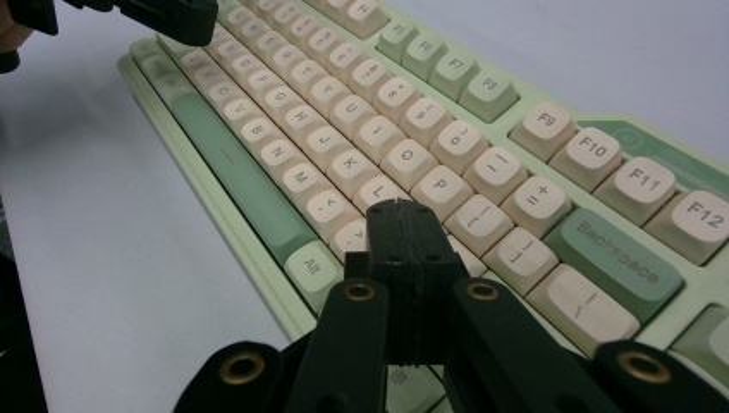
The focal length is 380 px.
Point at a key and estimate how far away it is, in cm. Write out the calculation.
Position in the image: (690, 226)
Endpoints: (674, 248), (712, 195)
Span in the image = √((712 - 674)² + (248 - 195)²) = 65 px
True span ≈ 1.9 cm
Distance from the camera = focal length × true span / span in the image = 380 × 1.9 / 65 = 11.1 cm
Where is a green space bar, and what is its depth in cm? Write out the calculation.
Position in the image: (277, 221)
Endpoints: (224, 185), (254, 162)
Span in the image = √((254 - 224)² + (185 - 162)²) = 38 px
True span ≈ 1.6 cm
Distance from the camera = focal length × true span / span in the image = 380 × 1.6 / 38 = 16.0 cm
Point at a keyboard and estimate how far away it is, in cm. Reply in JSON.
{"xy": [332, 112], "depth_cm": 17.2}
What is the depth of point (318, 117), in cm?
17.2
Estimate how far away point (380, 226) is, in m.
0.084
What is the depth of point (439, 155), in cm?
15.1
